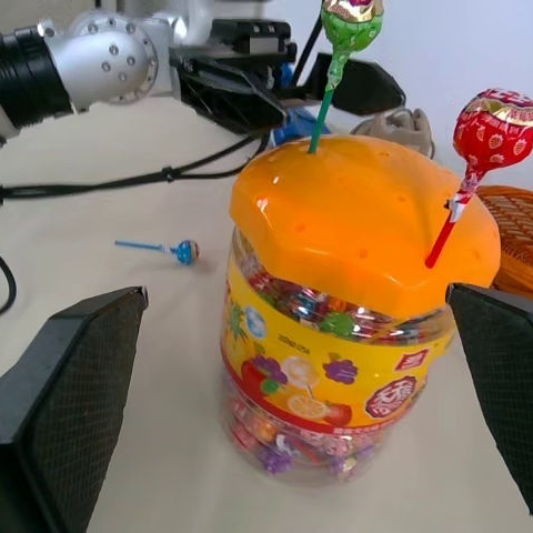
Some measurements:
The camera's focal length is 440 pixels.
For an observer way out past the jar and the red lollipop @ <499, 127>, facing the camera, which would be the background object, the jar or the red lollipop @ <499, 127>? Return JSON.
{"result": "the red lollipop"}
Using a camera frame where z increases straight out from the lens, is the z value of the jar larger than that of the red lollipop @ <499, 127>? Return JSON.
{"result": "yes"}
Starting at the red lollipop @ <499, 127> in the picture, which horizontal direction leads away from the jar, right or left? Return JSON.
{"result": "right"}
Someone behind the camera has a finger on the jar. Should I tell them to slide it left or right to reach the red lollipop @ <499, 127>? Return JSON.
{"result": "right"}
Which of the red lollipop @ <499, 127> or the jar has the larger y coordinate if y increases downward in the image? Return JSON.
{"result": "the jar"}
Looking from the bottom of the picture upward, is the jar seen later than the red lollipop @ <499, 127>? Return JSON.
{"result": "no"}
